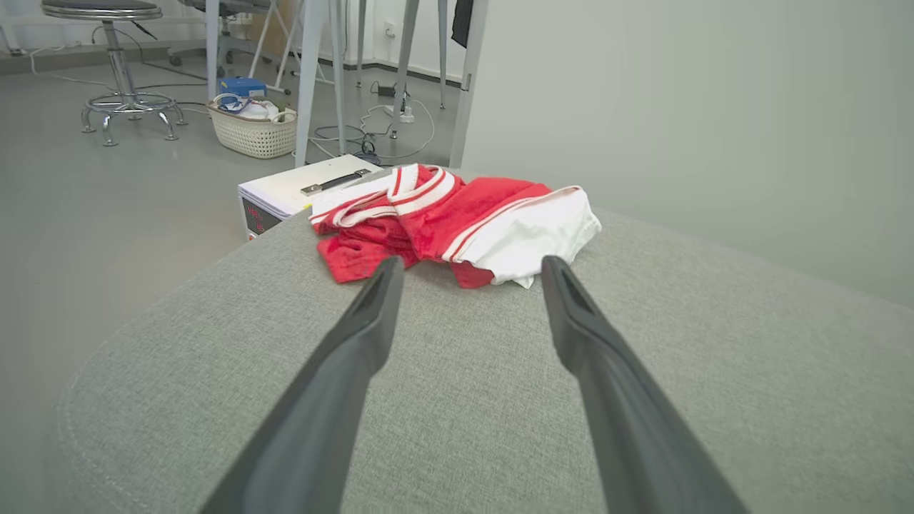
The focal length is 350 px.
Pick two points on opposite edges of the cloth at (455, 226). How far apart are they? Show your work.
True span ≈ 28.3 cm
Endpoints: (311, 220), (596, 232)
Span in the image = √((596 − 311)² + (232 − 220)²) = 285 px
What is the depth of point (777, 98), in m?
0.531
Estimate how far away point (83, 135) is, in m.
1.320
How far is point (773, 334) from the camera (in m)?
0.298
